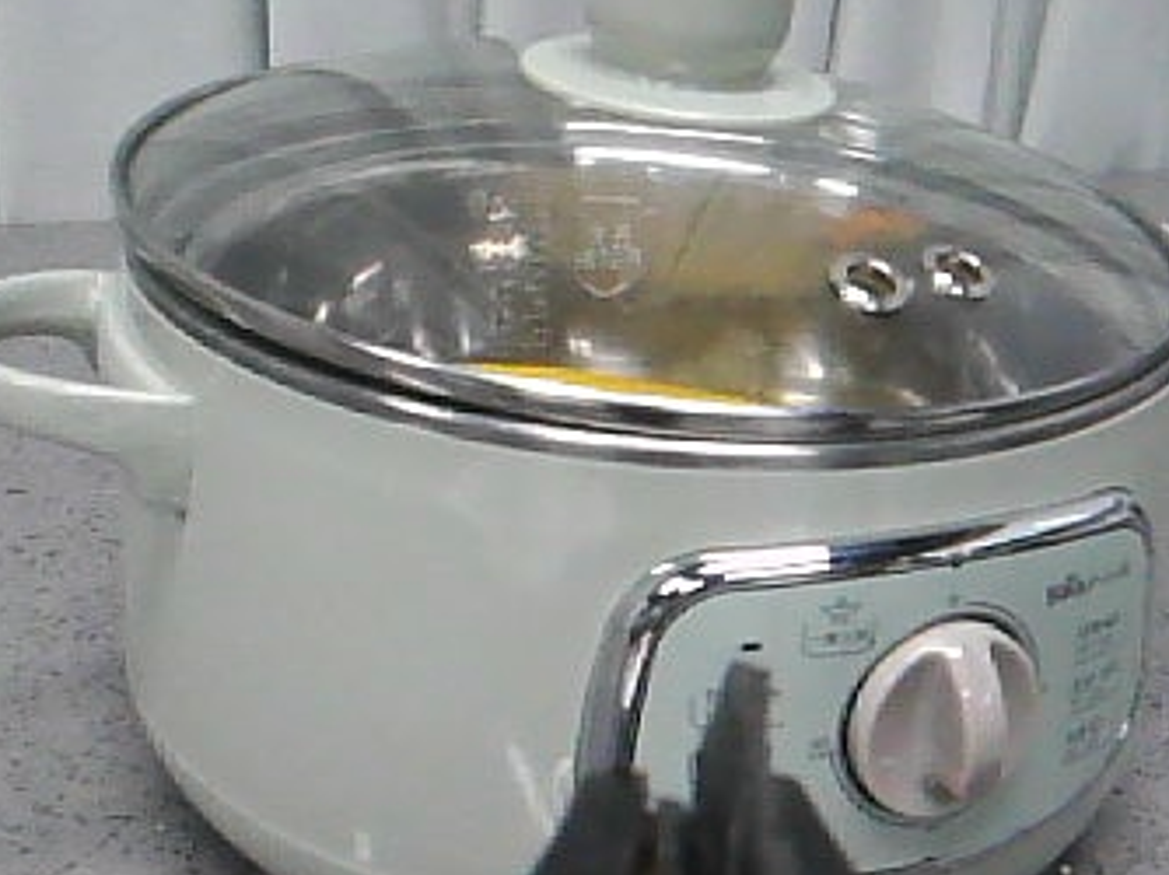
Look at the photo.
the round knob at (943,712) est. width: 3.9 cm
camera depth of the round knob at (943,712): 30.6 cm
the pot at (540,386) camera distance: 29.0 cm
